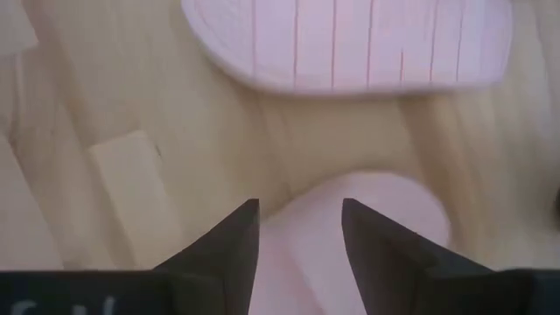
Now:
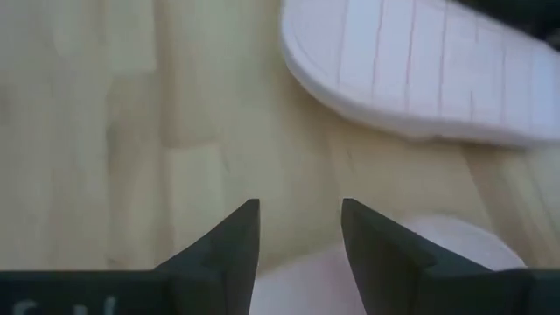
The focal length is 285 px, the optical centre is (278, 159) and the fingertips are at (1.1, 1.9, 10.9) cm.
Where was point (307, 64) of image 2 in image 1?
[218, 49]
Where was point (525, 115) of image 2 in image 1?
[454, 65]
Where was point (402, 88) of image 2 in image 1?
[328, 65]
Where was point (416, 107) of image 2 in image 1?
[343, 82]
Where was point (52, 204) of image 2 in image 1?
out of view
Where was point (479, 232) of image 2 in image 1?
[411, 185]
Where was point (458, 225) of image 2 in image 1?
[390, 182]
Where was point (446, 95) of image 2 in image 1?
[375, 62]
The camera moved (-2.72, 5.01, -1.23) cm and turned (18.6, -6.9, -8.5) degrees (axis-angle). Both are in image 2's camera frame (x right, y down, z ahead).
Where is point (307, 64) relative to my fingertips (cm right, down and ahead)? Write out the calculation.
In image 1: (218, 49)
Lens distortion: small
Without the rotation = (218, 49) rotated by (-18.6, 6.9, 8.5) degrees = (265, 143)
Parallax in y = 143 - 64 = 79 px
Pixels from centre = 143 - 159 = -16 px
Depth = (focal length × move down - pixels from centre × move ahead) / parallax = (285 × 5.01 - (-16) × (-1.23)) / 79 = (1427.85 - 19.68) / 79 = 1408.17 / 79 = 17.8 cm
Right of the camera = (x - centre x) × depth / focal length = (307 - 278) × 17.8 / 285 = 1.8 cm
Down from the camera = (y - centre y) × depth / focal length = (64 - 159) × 17.8 / 285 = -5.9 cm
From the fingertips = (right, down, depth) - fingertips = (1.8, -5.9, 17.8) - (1.1, 1.9, 10.9) = (0.7, -7.8, 6.9) cm
Would closing now pinch that exact spot? no
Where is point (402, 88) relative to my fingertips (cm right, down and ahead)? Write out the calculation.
In image 1: (328, 65)
Lens distortion: small
Without the rotation = (328, 65) rotated by (-18.6, 6.9, 8.5) degrees = (368, 170)
Parallax in y = 170 - 88 = 82 px
Pixels from centre = 170 - 159 = 11 px
Depth = (focal length × move down - pixels from centre × move ahead) / parallax = (285 × 5.01 - 11 × (-1.23)) / 82 = (1427.85 - (-13.53)) / 82 = 1441.38 / 82 = 17.6 cm
Right of the camera = (x - centre x) × depth / focal length = (402 - 278) × 17.6 / 285 = 7.7 cm
Down from the camera = (y - centre y) × depth / focal length = (88 - 159) × 17.6 / 285 = -4.4 cm
From the fingertips = (right, down, depth) - fingertips = (7.7, -4.4, 17.6) - (1.1, 1.9, 10.9) = (6.6, -6.3, 6.7) cm
Would closing now pinch that exact spot? no
